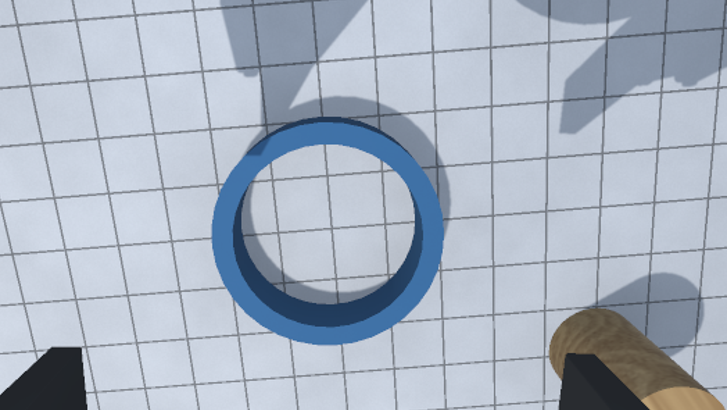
> Gripper-to-surface at (647, 32) alignment offset, please.
[1] 13.0 cm to the left, 7.8 cm up
[2] 13.0 cm to the right, 7.8 cm down
[3] 13.0 cm to the left, 7.8 cm down
[4] 13.0 cm to the right, 7.8 cm up
4
> Is the roll of tape at pixel (310, 314) less than 6 cm from where the fingers end?
[1] No
[2] Yes
1
> how far is the cylinder at pixel (647, 378) away from the gripper tips
[1] 14.9 cm
[2] 6.8 cm
1
